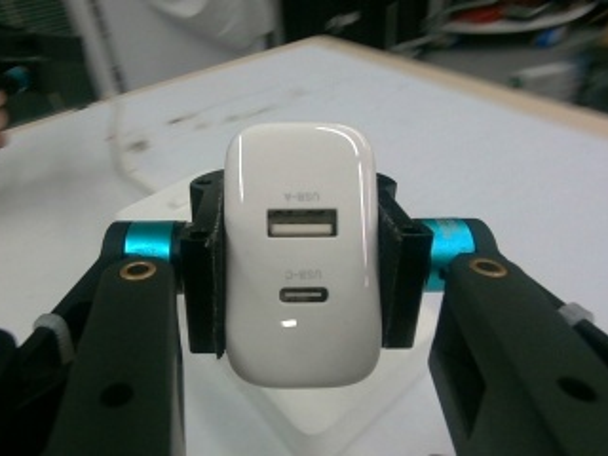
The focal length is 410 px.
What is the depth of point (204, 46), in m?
1.857
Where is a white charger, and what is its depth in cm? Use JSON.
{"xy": [299, 190], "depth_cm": 9.7}
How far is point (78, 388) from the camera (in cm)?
5.3
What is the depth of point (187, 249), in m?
0.086
